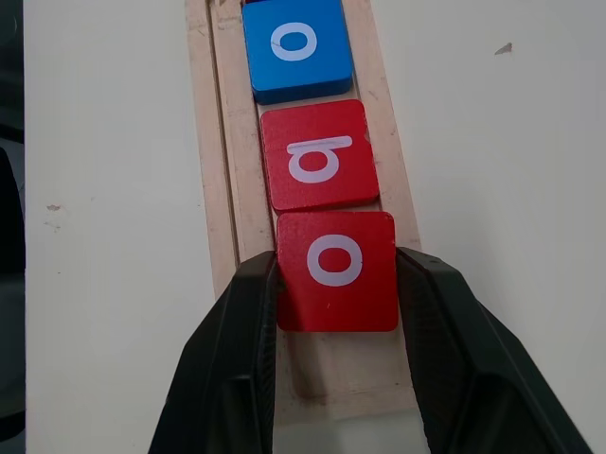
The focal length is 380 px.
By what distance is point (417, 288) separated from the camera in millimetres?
82

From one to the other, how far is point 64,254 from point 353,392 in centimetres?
10.0

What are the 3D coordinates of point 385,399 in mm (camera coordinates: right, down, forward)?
(25, 49, 105)

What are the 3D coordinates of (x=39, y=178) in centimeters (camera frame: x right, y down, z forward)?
(-8.7, -1.7, 12.4)

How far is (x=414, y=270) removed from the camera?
0.08m

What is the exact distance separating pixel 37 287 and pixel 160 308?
41 mm

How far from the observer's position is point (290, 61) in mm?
115

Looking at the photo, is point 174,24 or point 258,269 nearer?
point 258,269

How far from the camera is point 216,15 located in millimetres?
122

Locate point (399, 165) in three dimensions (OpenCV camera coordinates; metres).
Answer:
(0.031, -0.019, 0.115)

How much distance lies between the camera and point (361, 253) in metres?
0.09

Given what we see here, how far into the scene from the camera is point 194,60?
0.12 metres

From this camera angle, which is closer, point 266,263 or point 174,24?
point 266,263

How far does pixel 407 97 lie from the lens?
0.409 feet

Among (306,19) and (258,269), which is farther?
(306,19)

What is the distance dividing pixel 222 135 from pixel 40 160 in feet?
0.21

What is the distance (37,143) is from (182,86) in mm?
53

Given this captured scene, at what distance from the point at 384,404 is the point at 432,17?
0.13 m

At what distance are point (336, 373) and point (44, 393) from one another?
0.09m

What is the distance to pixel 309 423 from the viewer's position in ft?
0.35

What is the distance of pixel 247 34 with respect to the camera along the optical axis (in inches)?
4.59
